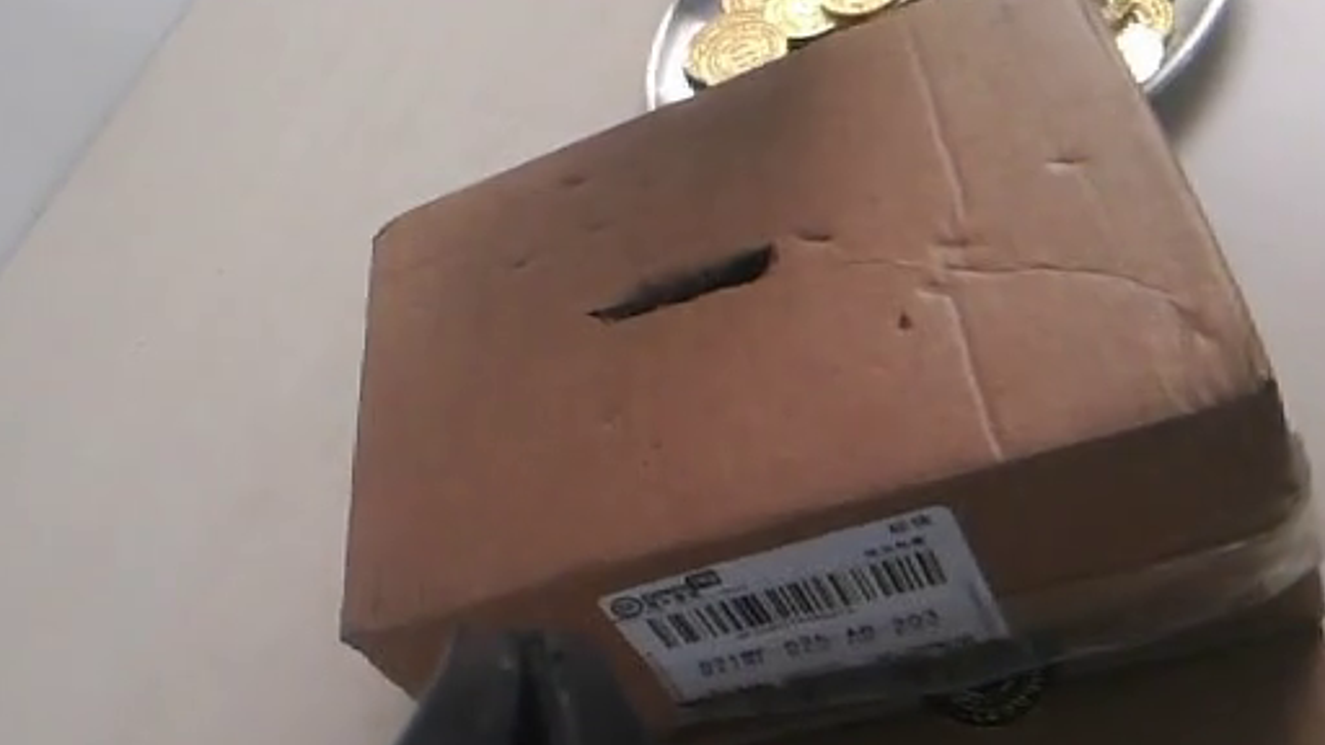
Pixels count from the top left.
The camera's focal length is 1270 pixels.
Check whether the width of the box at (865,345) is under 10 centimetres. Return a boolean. false
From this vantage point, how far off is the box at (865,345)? 10.4 inches
